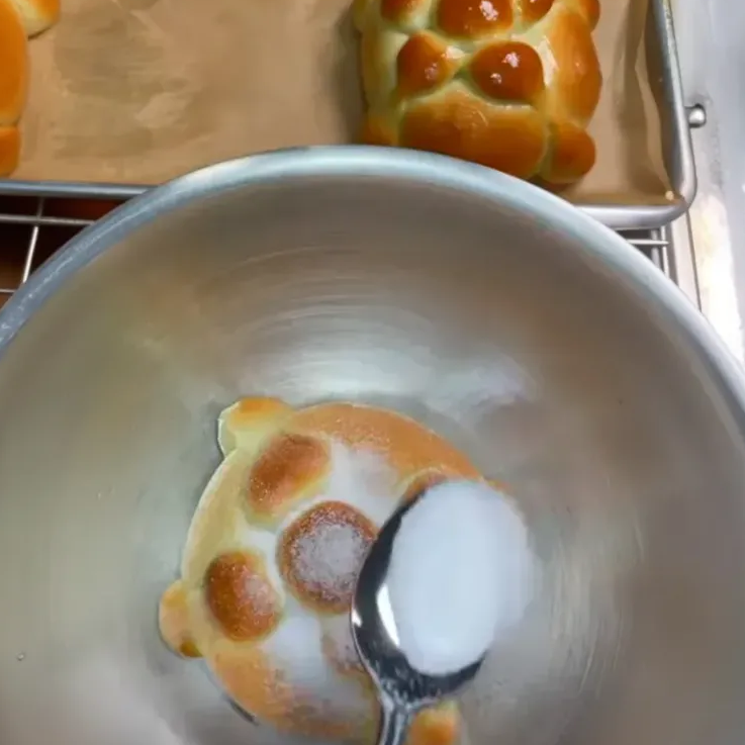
What's the camera depth reading for the golden bread roll at pixel (298,559) (m)? A rough figure will do. Answer in JSON. -> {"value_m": 0.54}
Estimate depth: the point at (428,106). Answer in m. A rough figure will do. Answer in JSON. -> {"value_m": 0.62}
Give me the depth of the point at (152,239). Answer in m. A rough figure will do. Answer in JSON. -> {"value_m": 0.51}
